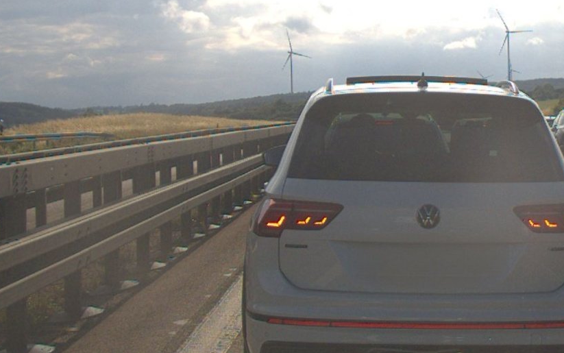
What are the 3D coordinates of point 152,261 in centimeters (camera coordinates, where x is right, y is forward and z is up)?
(-135, 1187, -84)

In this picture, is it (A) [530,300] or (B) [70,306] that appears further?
(B) [70,306]

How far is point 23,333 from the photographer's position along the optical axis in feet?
25.3

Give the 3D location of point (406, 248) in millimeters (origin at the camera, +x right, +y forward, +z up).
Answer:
(571, 5088, -315)

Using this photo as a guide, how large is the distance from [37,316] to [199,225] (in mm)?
7753

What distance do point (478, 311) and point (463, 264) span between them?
24 centimetres

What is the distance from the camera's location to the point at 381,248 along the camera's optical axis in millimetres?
5080

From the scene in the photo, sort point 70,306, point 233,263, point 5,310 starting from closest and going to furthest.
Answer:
point 5,310, point 70,306, point 233,263

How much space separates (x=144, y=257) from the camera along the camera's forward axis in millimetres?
11819

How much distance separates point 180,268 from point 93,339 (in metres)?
3.42

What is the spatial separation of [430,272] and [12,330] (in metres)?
4.21

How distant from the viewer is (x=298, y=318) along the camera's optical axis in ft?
16.7

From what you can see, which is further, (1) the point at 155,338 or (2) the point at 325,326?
(1) the point at 155,338

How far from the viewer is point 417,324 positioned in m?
5.03

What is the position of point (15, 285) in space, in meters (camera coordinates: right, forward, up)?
(-1.48, 6.41, -0.57)

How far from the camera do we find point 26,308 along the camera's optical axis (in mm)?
7613

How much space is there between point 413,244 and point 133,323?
11.9 feet

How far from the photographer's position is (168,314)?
8.52m

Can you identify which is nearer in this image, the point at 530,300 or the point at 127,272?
the point at 530,300

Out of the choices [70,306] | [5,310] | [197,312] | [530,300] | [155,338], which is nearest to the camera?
[530,300]

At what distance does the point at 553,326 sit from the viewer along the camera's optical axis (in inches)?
196

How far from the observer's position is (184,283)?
33.4 ft

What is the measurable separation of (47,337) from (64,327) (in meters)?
0.37
